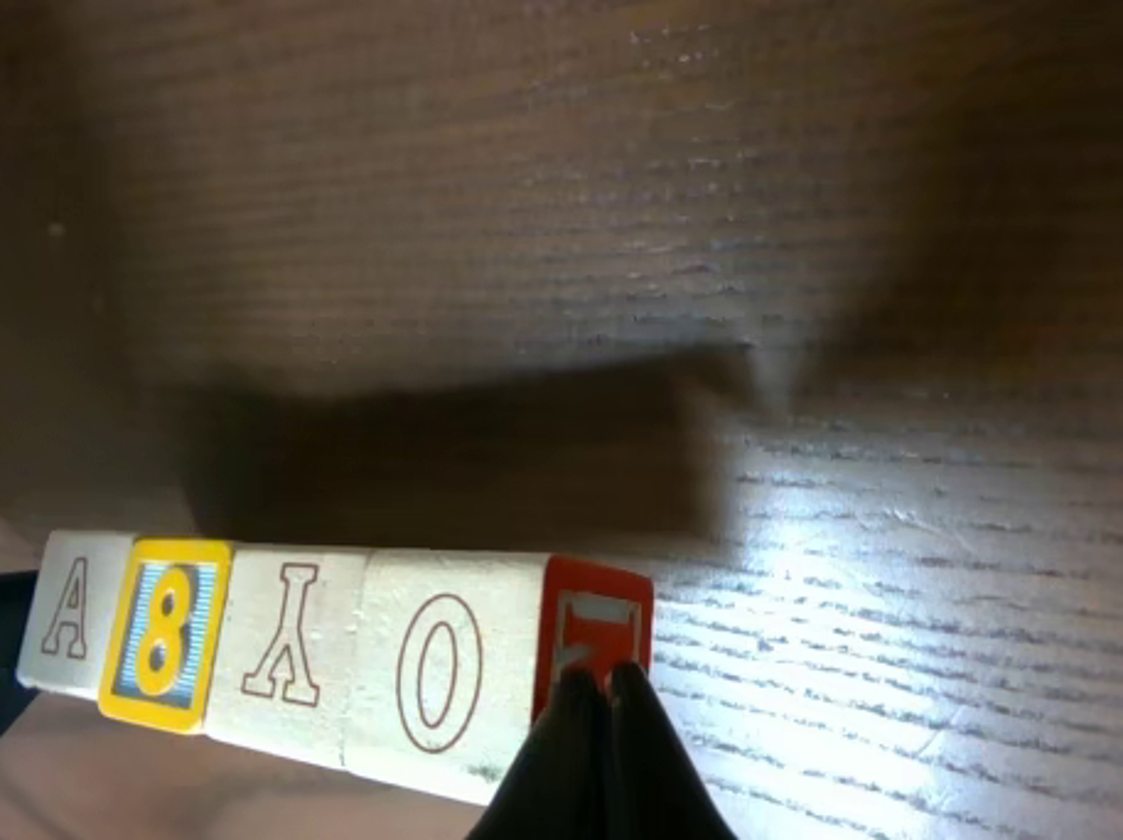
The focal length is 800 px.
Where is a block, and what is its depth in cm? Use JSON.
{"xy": [283, 654], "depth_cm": 12.2}
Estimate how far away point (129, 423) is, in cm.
18.3
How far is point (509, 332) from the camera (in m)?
0.136
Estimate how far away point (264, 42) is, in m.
0.139
